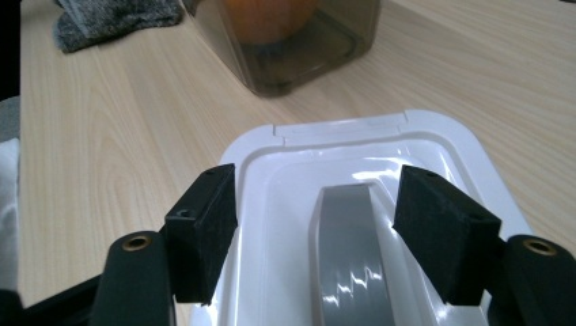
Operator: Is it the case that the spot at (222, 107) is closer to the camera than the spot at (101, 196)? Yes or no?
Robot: No.
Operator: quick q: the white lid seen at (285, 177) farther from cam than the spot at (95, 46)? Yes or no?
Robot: No.
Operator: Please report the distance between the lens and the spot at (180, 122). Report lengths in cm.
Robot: 24.6 cm.
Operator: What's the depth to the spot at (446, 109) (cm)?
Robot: 21.7 cm.
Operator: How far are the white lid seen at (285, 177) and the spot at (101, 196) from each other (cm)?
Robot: 13.3 cm.
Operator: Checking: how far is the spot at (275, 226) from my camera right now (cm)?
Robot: 17.8 cm.
